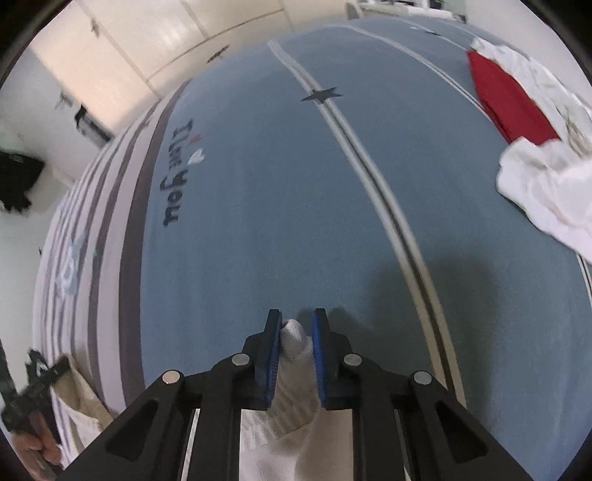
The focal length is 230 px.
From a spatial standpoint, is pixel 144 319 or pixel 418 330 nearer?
pixel 418 330

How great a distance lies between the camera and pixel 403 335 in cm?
11.1

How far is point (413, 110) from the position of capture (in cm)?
16.1

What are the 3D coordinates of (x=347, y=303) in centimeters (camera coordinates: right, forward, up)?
(3.0, 12.7, -2.8)

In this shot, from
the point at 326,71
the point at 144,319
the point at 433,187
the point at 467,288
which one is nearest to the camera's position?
the point at 467,288

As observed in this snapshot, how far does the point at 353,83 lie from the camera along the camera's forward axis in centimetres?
19.8

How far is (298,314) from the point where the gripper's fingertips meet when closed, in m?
0.004

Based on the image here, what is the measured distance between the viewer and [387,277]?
0.125m

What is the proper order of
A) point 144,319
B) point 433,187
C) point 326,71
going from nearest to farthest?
point 433,187 → point 144,319 → point 326,71

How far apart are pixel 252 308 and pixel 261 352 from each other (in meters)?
0.066

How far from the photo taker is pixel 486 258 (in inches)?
4.20

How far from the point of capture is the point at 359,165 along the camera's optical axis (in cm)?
15.7

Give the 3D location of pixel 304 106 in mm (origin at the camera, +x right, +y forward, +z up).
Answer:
(9, 202, 155)

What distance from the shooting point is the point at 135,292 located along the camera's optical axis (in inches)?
7.29

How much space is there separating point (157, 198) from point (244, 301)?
0.581 feet

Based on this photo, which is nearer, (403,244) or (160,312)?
(403,244)

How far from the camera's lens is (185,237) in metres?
0.185

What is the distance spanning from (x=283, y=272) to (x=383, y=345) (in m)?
0.076

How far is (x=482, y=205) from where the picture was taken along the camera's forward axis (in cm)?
11.7

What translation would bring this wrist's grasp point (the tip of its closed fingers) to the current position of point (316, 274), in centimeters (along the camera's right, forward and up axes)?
(1.2, 1.0, 2.5)

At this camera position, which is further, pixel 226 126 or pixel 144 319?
pixel 226 126

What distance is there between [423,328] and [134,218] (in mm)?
308

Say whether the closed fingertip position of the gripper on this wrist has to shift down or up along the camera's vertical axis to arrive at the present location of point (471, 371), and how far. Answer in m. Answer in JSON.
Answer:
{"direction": "down", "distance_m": 0.030}

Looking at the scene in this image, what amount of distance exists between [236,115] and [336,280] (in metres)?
0.229

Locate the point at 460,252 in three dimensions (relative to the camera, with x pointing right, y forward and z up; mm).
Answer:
(101, 114, 2)

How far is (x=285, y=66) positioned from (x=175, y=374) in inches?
14.86

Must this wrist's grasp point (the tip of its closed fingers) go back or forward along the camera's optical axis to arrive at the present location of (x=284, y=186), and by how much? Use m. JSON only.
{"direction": "forward", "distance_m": 0.040}
